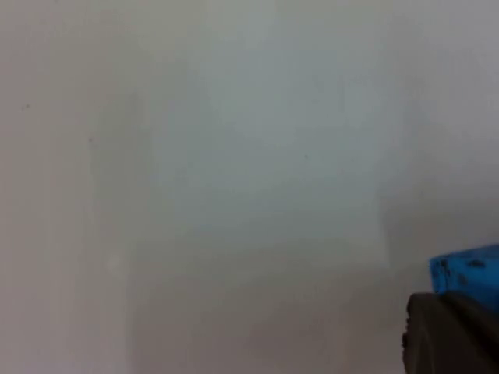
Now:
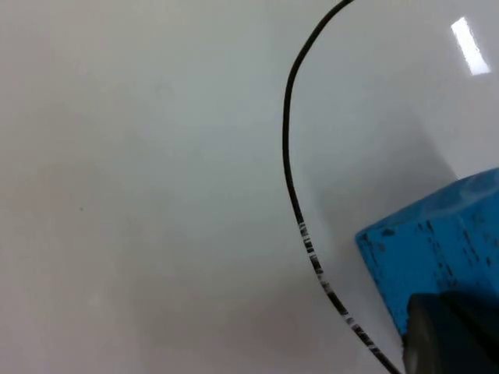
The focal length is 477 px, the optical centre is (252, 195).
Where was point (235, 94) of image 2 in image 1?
out of view
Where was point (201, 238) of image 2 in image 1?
out of view
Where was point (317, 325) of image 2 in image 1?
out of view
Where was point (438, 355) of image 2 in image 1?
on the gripper
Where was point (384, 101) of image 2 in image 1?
out of view
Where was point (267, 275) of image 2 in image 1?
out of view
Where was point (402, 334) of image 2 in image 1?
on the gripper
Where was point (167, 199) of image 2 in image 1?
out of view
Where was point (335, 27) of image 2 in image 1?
out of view
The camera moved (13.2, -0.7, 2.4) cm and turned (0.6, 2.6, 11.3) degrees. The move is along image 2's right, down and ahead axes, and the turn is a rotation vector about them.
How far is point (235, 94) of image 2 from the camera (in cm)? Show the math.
Same point in image 1: out of view, so can't triangulate
Depth by eye ~ 16.3 cm
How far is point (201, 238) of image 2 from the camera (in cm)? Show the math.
Same point in image 1: out of view, so can't triangulate
Depth by eye ~ 15.0 cm
